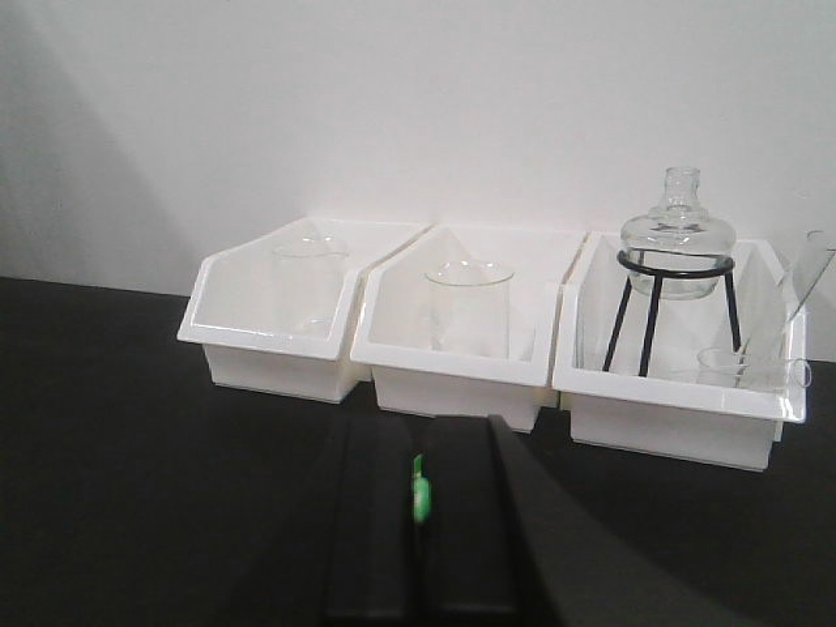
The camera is 262mm above the table.
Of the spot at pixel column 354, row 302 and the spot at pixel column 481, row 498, the spot at pixel column 354, row 302 is lower.
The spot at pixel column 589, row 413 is 29mm above the table.
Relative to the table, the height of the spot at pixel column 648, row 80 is 247mm.
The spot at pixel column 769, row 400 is 62mm above the table.
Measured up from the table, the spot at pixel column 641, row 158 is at 179mm.
